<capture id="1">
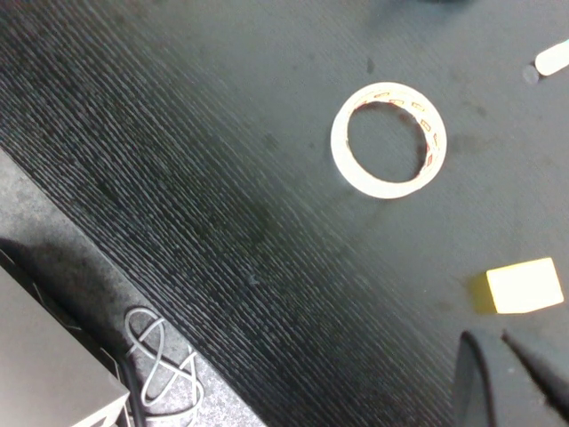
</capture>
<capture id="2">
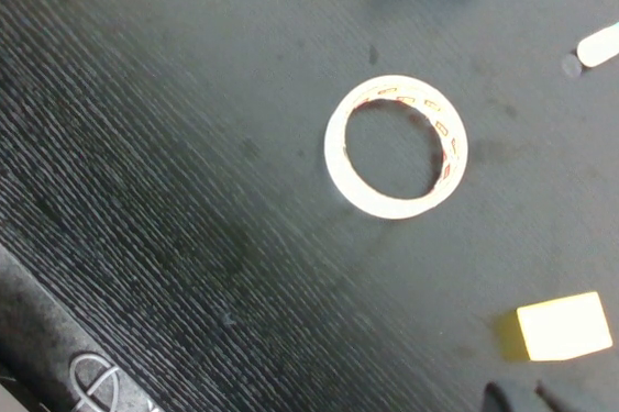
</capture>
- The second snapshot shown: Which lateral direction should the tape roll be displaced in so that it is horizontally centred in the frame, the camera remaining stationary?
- left
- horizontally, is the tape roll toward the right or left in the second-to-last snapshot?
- right
